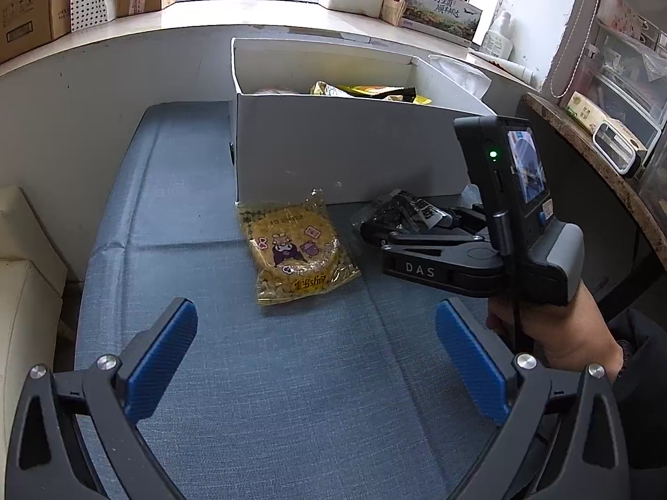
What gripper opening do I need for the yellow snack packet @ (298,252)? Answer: Maybe 2.9 in.
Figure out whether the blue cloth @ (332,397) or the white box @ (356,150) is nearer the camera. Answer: the blue cloth
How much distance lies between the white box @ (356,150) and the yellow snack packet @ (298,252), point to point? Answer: About 4.1 in.
